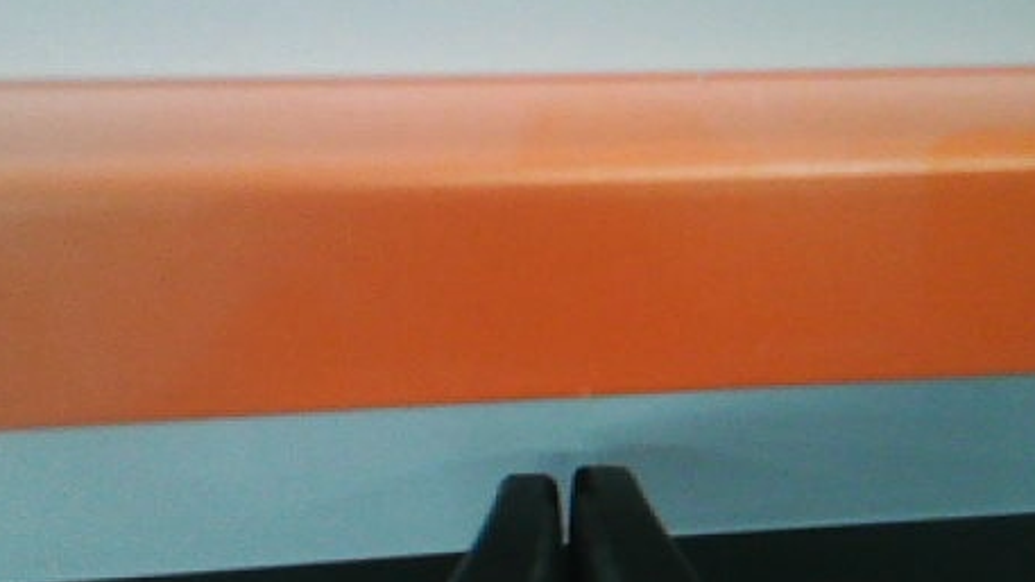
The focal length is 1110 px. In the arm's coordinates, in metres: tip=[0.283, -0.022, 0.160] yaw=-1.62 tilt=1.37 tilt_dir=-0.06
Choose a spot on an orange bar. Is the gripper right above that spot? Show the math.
Orange bar: pixel (589, 238)
Going straight down, the gripper lands at: (570, 553)
Gap right in the picture ≈ -0.001 m
Gap up in the picture ≈ -0.002 m
Picture right, in the arm's axes = (cos(yaw), sin(yaw)) = (cos(-1.62), sin(-1.62)) = (-0.049, -0.999)
Picture up, in the arm's axes = (-sin(yaw), cos(yaw)) = (0.999, -0.049)
Move = gap right × picture right + gap up × picture up = -0.001 × (-0.049, -0.999) + (-0.002) × (0.999, -0.049) = (-0.002, 0.001) m
Goal = tip + move = (0.283, -0.022) + (-0.002, 0.001) = (0.281, -0.021) m
Length of the move = √((-0.002)² + 0.001²) = 0.002 m
Lined up (within 0.02 m)? 0.002 < 0.02, so yes
